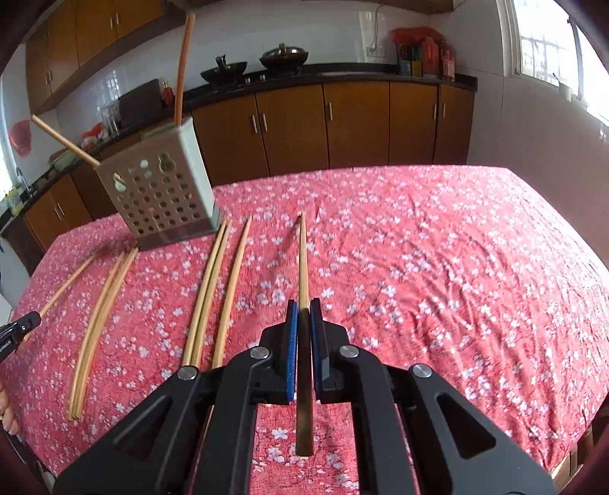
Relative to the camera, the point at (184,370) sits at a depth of 65 mm.
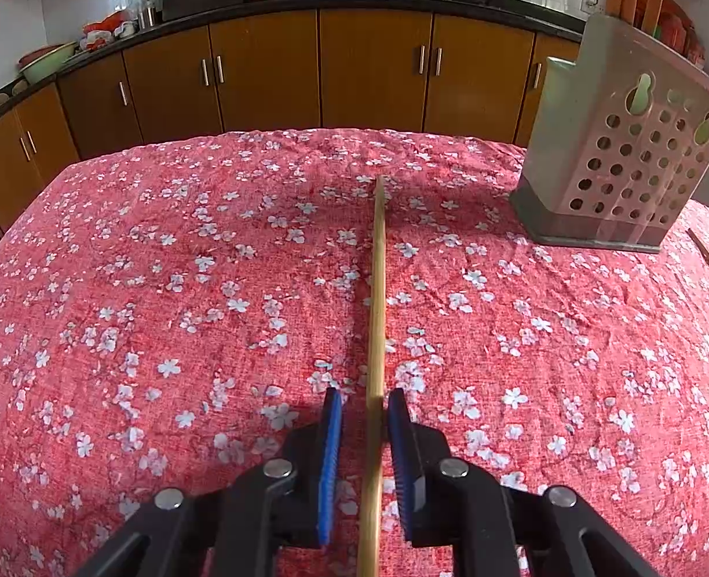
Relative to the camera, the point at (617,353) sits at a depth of 142 mm.
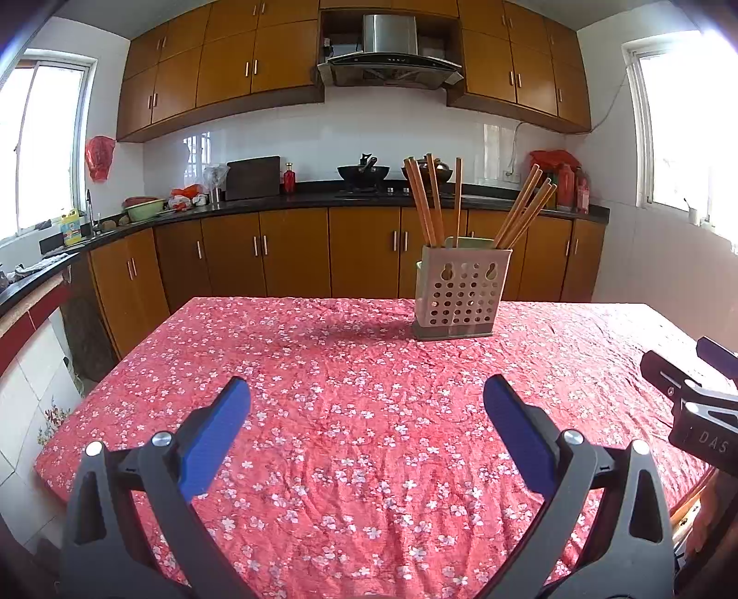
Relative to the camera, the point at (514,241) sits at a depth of 359 mm.
